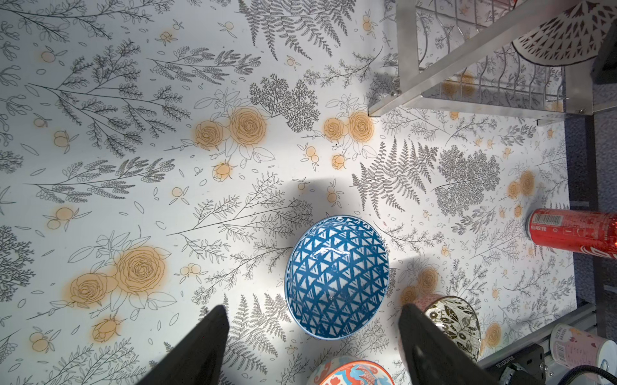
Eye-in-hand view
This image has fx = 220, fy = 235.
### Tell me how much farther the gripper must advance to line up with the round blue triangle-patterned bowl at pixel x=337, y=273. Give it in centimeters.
13.4

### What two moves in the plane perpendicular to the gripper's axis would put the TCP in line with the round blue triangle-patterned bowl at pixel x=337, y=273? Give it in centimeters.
right: 3.2, then down: 11.8

